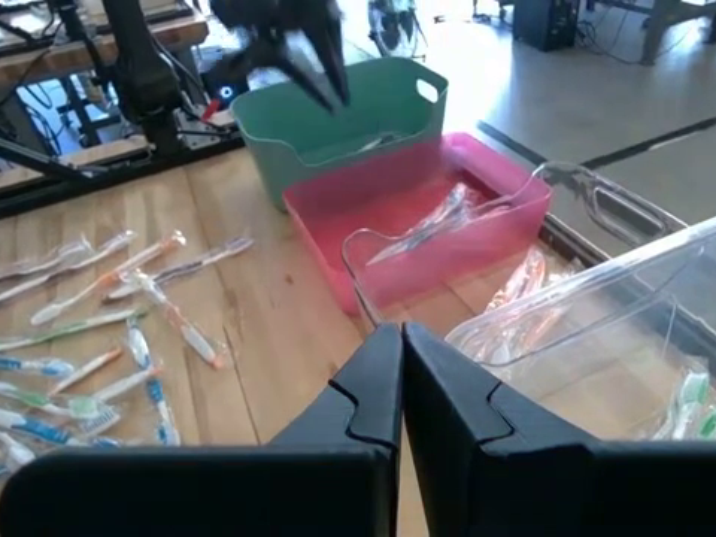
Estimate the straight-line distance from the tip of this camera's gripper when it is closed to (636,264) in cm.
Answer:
24.0

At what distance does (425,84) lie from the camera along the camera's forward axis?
0.683m

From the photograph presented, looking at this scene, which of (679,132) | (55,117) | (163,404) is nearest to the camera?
(163,404)

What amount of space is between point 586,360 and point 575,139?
2272 millimetres

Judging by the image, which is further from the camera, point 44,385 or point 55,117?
point 55,117

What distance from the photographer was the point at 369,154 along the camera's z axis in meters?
0.598

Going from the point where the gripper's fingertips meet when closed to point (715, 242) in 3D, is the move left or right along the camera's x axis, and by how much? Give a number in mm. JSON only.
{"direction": "right", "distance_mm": 220}

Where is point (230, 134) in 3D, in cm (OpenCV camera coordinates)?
(-21.6, -22.7, 82.7)

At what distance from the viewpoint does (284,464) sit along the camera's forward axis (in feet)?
0.114

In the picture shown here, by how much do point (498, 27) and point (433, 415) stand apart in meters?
4.267

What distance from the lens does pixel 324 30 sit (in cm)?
40.3

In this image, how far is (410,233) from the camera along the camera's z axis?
563mm

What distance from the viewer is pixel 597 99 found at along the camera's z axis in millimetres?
2669

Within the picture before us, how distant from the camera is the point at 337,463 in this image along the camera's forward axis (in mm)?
35

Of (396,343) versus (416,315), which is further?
(416,315)

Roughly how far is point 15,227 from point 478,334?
725mm

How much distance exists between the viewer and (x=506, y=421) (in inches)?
2.52

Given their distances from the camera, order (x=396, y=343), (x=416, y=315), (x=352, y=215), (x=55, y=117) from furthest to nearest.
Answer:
(x=55, y=117) → (x=352, y=215) → (x=416, y=315) → (x=396, y=343)

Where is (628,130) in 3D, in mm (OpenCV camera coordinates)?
(1340, -683, 2372)

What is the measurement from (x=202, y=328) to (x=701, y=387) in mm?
453

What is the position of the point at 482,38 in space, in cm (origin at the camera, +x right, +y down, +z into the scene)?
(95.7, -176.9, 369.5)

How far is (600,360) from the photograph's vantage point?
410 mm

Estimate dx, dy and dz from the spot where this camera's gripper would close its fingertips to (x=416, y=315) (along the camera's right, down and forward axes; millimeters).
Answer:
(47, 29, 376)

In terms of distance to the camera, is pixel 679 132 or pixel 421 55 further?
pixel 421 55

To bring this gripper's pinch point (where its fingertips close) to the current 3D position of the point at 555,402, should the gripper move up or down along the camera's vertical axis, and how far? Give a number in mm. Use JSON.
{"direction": "down", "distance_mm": 91}

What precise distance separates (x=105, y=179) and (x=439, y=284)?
0.571 meters

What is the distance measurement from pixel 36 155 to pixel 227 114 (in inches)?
12.28
